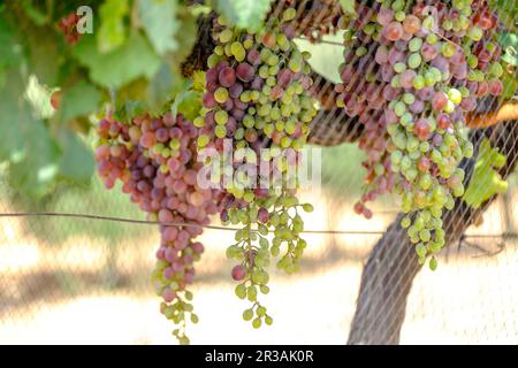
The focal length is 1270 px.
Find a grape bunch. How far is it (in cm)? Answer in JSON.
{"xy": [258, 144], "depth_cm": 178.1}
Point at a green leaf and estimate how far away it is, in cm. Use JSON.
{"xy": [117, 61], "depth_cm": 125.1}
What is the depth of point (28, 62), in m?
1.317
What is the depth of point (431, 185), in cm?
177.8
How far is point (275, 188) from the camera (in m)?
1.800
